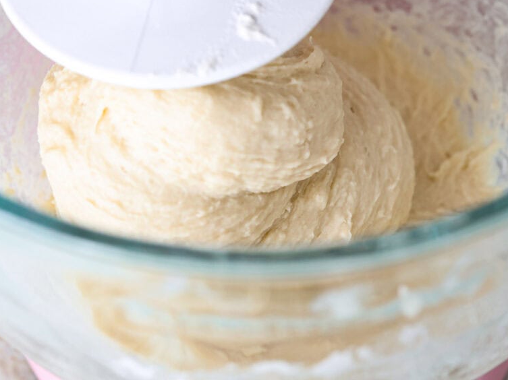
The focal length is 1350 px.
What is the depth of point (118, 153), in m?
0.426
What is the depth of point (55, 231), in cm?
32.9
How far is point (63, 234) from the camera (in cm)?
32.9
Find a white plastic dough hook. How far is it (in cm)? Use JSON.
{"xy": [136, 3], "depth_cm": 37.0}
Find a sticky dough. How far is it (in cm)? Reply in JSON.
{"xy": [229, 155], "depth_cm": 41.9}
